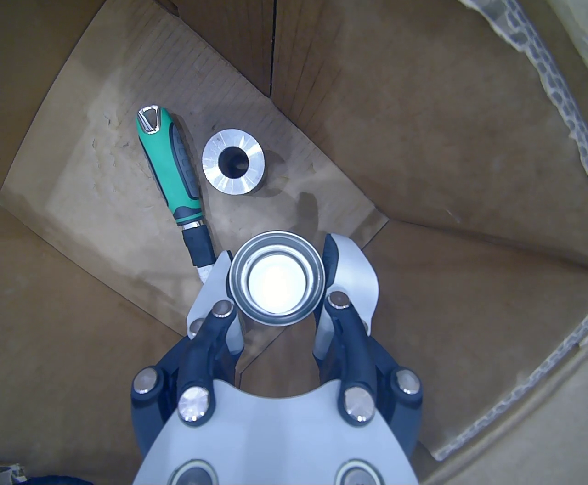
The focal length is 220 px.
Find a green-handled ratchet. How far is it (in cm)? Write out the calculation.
Position in the image: (168, 159)
Endpoints: (164, 198), (197, 185)
Size in the image = sqrt((197 - 164)**2 + (198 - 185)**2) = 35 px
Actual size ~ 2.5 cm
Distance = focal length * actual size / size in the image = 220 * 2.5 / 35 = 15.7 cm
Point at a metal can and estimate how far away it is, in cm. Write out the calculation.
Position in the image: (276, 273)
Endpoints: (228, 278), (325, 278)
Size in the image = 325 - 228 = 97 px
Actual size ~ 3.9 cm
Distance = focal length * actual size / size in the image = 220 * 3.9 / 97 = 8.8 cm
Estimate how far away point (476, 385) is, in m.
0.073
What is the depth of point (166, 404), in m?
0.065
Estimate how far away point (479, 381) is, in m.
0.073
